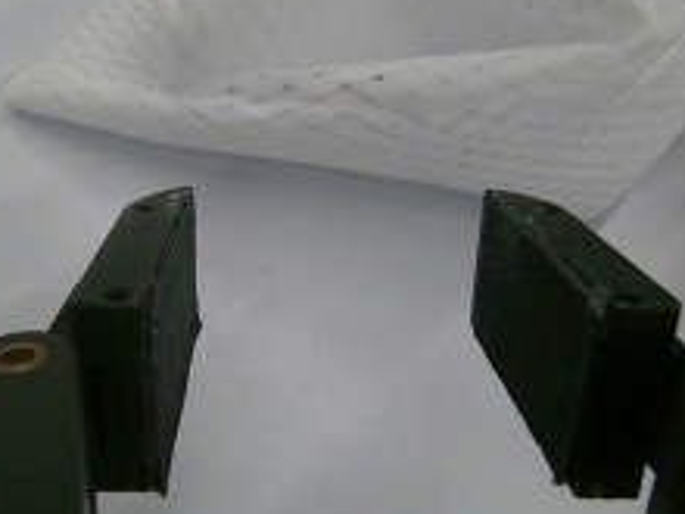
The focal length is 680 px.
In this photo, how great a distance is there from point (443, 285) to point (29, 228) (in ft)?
0.358

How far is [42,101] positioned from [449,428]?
128mm

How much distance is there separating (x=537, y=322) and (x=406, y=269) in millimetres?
101

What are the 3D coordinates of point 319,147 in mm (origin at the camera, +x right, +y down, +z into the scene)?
(-6, -26, 161)

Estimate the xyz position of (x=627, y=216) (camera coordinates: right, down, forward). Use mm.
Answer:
(95, -14, 239)

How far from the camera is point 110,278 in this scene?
7.8cm

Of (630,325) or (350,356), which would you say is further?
(350,356)

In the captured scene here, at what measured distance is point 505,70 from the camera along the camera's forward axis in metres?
0.156

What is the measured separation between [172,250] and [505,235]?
0.149ft

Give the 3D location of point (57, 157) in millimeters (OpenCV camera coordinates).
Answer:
(-70, -24, 158)

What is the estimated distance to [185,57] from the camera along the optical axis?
0.170 meters

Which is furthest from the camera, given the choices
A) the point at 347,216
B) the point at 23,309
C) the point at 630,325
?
the point at 347,216

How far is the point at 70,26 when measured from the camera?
6.93 inches

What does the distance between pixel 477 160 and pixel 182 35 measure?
0.266 ft

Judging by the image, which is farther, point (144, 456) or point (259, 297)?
point (259, 297)

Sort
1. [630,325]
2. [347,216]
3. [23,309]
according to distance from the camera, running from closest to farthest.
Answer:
1. [630,325]
2. [23,309]
3. [347,216]

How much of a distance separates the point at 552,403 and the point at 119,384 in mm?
51

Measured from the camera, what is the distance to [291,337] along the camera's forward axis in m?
0.164

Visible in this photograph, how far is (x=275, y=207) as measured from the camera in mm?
179

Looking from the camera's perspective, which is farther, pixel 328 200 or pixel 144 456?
pixel 328 200

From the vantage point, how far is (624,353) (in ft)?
0.251

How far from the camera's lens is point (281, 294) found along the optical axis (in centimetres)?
16.8

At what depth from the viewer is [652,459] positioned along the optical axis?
0.081 meters
